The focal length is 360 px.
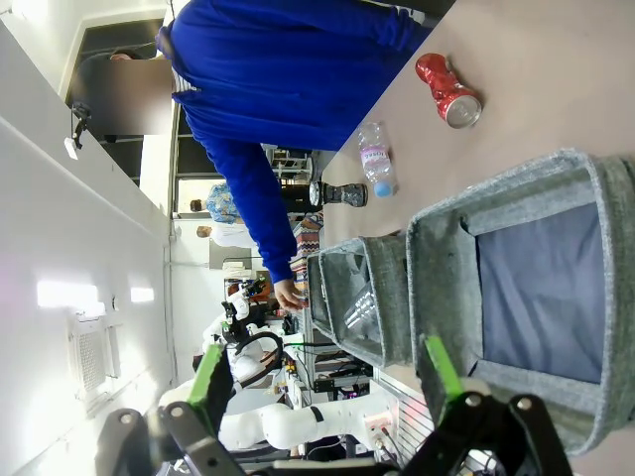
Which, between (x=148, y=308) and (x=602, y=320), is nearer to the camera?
(x=602, y=320)

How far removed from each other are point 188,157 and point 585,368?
5582mm

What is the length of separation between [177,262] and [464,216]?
524.3cm

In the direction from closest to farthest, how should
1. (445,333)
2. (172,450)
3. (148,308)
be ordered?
1. (172,450)
2. (445,333)
3. (148,308)

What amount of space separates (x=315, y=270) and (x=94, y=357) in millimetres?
2628

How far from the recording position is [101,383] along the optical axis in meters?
2.63

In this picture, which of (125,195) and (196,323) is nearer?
(125,195)

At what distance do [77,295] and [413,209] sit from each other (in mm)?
2905

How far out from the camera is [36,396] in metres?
1.64

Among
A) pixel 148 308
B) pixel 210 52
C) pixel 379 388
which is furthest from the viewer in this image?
pixel 148 308

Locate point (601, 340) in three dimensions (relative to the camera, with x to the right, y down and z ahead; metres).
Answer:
(0.247, 0.083, 0.231)

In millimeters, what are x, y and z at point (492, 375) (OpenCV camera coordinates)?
(214, 160, 380)

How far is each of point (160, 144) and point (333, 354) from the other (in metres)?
4.24

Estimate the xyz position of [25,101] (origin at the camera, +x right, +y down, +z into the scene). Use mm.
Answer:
(-1919, -939, 1625)

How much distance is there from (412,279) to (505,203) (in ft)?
0.49

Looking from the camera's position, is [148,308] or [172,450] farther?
[148,308]

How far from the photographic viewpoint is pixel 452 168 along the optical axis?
0.48 meters

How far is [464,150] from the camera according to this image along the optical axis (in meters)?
0.44

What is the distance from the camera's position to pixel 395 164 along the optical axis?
67.2cm

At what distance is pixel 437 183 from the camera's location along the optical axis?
52.3 centimetres

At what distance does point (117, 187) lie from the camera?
11.071 ft

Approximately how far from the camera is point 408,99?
1.947 ft

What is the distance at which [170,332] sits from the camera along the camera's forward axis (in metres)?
4.98
